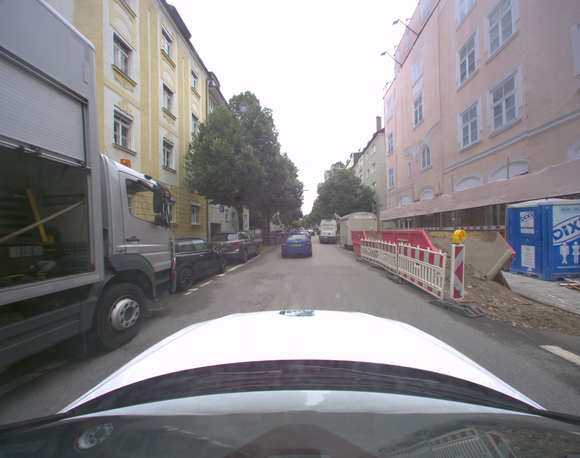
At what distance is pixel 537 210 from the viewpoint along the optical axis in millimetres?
6234

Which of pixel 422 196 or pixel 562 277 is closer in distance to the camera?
pixel 562 277

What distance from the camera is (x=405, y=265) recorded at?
6.15m

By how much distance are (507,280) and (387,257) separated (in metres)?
3.20

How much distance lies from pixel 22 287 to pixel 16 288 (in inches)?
1.3

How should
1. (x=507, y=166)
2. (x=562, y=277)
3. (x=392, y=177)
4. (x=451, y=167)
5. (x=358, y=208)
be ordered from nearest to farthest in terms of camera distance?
(x=562, y=277), (x=507, y=166), (x=451, y=167), (x=392, y=177), (x=358, y=208)

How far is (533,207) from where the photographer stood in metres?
6.39

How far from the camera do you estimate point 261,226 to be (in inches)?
1833

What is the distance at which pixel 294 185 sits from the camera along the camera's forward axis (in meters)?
26.8

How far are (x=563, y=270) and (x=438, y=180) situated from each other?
9188 mm

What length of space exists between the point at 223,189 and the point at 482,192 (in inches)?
520

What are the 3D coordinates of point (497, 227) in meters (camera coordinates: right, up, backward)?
(8.37, 0.01, -8.91)

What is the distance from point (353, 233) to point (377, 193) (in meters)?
18.9

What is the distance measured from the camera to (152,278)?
3.74 meters

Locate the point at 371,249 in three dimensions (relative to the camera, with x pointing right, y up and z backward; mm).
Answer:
(3457, -953, -9679)

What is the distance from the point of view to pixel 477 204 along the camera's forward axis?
393 inches

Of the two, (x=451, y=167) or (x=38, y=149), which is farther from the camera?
(x=451, y=167)

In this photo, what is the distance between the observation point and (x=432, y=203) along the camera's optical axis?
534 inches

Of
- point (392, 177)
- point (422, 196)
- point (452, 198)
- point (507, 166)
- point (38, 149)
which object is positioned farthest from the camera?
point (392, 177)

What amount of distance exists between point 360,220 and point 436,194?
5.10 metres

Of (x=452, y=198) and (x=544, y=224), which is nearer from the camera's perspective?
(x=544, y=224)

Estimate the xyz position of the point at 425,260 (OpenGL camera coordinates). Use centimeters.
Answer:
(311, -76, -513)

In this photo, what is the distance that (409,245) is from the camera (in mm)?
6195
